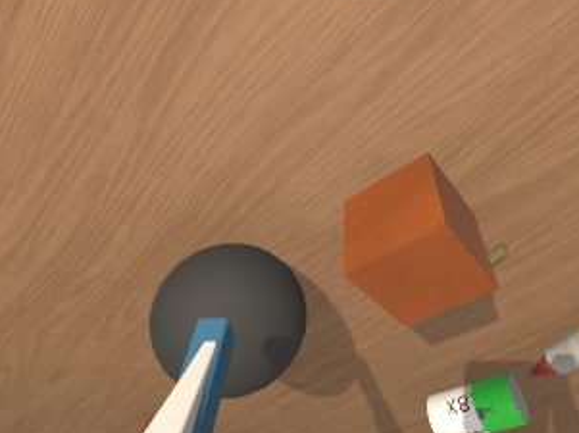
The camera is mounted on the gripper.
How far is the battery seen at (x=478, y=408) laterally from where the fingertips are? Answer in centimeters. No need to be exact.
7 cm right.
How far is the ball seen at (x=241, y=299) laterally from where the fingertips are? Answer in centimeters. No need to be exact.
6 cm left.
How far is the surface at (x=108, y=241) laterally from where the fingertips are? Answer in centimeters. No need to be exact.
14 cm left.
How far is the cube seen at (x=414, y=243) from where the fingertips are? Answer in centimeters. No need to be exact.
3 cm.
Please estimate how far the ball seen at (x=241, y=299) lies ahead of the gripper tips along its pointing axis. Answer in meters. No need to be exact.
0.03 m.
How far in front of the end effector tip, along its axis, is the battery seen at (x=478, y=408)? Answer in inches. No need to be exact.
2 in.
